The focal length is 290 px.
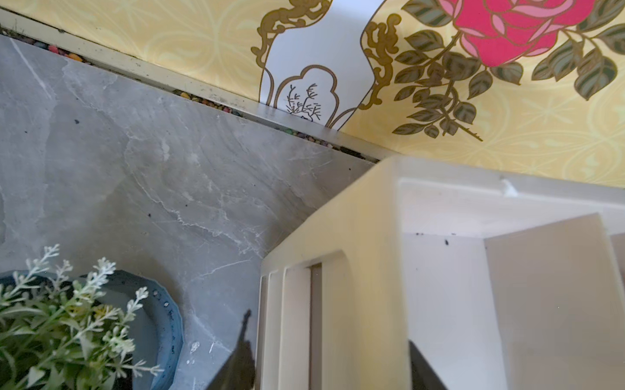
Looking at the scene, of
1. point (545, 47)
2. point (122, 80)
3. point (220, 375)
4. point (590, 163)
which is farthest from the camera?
point (590, 163)

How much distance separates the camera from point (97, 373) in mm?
151

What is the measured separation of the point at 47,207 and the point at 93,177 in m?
0.046

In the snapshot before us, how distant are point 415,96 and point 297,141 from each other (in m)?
0.155

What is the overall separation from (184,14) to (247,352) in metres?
0.323

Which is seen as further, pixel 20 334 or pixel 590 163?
pixel 590 163

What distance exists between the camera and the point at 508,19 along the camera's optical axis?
23.7 cm

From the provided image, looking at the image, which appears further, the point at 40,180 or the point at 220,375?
the point at 40,180

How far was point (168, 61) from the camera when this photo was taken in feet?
1.212

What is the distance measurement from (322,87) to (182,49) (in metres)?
0.169

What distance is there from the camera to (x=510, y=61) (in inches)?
10.65

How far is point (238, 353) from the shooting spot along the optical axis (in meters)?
0.087

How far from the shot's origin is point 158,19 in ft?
1.029

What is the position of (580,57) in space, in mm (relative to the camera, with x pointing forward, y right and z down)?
(252, 242, -116)

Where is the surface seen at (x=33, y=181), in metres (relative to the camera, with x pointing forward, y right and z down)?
(0.297, -0.276, -0.012)

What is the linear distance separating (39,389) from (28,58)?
0.338m

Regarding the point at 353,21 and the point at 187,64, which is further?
the point at 187,64

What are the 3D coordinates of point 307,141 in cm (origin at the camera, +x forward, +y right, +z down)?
(39.4, -0.6, -6.8)

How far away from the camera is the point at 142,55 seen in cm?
37.2

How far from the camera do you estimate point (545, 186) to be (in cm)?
10.4

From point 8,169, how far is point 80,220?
0.265ft

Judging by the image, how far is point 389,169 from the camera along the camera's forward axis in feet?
0.269

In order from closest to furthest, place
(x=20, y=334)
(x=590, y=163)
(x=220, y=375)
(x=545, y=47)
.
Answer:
(x=220, y=375), (x=20, y=334), (x=545, y=47), (x=590, y=163)
